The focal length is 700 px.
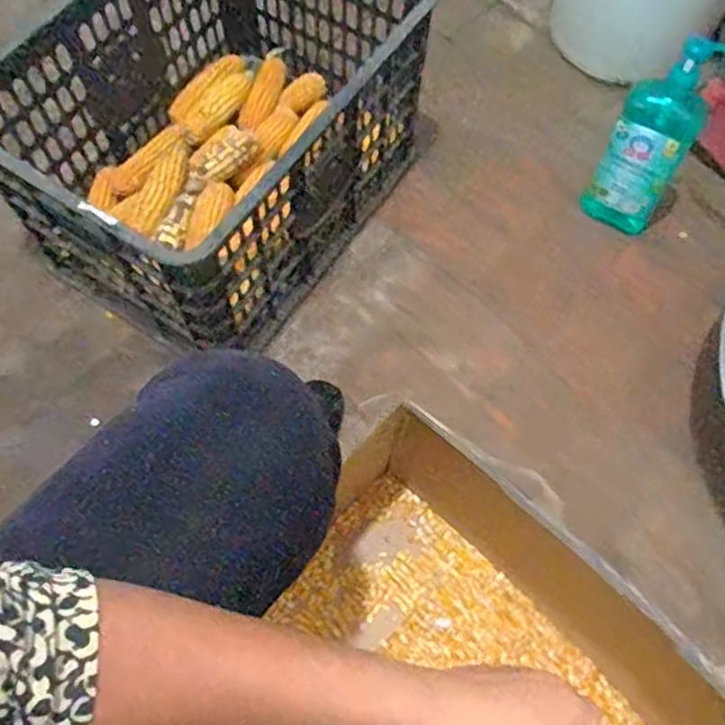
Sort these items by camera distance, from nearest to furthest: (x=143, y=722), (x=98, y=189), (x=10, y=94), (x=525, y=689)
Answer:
(x=143, y=722), (x=525, y=689), (x=10, y=94), (x=98, y=189)

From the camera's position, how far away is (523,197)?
43.98 inches

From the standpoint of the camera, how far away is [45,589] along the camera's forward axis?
309 mm

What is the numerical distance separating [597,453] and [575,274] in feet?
0.932

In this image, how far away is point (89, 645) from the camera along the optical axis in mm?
302

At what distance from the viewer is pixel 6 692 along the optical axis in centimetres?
28.2

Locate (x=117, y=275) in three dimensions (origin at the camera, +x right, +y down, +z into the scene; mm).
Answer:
(-296, -105, 850)

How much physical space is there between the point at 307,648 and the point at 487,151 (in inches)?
38.41

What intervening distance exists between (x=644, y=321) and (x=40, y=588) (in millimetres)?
910

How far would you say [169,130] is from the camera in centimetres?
105.4

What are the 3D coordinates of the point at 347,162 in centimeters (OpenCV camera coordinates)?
(-1.9, -25.4, 89.3)

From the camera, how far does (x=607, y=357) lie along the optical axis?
3.273 feet

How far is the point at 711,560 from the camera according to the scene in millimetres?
866

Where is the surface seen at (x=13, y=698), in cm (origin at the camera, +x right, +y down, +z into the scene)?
(-14.2, 13.7, 28.4)

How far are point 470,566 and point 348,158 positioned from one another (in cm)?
51.7

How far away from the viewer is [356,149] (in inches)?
35.21

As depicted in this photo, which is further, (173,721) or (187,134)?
(187,134)

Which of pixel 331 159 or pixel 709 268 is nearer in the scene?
pixel 331 159

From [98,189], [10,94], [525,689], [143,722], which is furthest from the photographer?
[98,189]

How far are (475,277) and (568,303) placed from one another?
143mm

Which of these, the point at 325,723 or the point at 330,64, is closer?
the point at 325,723

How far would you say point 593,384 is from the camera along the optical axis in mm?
980
